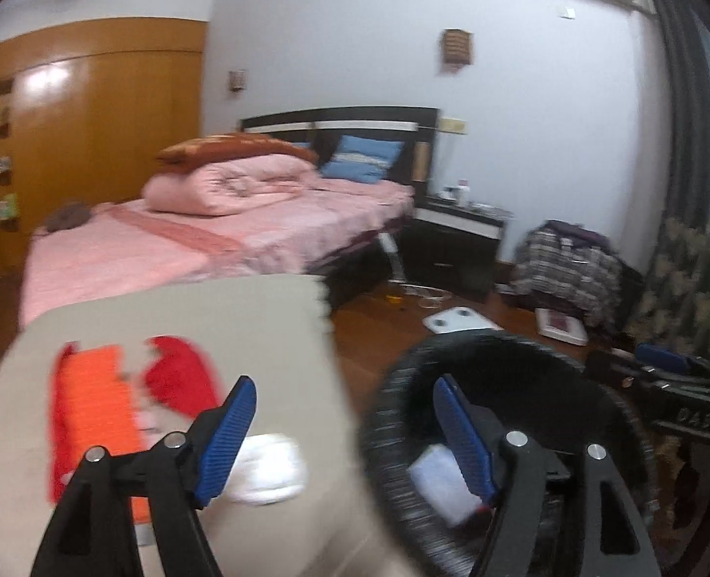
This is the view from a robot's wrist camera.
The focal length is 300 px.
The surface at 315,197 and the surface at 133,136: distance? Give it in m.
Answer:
The distance is about 2.48 m.
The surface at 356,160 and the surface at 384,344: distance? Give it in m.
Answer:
The distance is about 1.17 m.
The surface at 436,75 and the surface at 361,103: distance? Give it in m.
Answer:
The distance is about 0.58 m.
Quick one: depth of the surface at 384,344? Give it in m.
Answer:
It's about 1.19 m away.
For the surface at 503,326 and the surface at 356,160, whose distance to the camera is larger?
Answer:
The surface at 356,160, by depth.
